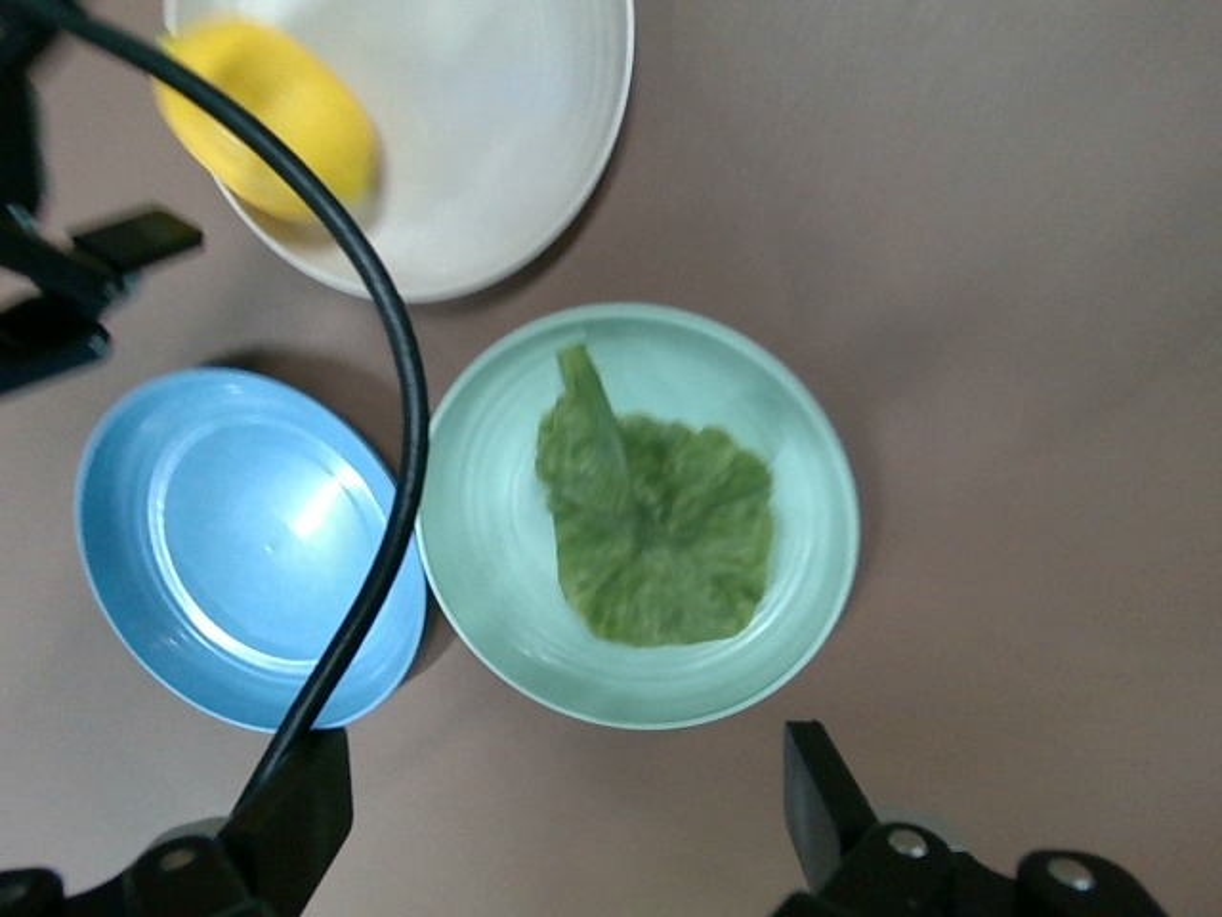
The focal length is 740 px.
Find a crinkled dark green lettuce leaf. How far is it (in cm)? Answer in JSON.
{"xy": [659, 507], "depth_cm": 32.5}
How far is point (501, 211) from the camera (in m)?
0.31
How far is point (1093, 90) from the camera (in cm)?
27.1
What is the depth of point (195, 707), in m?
0.44
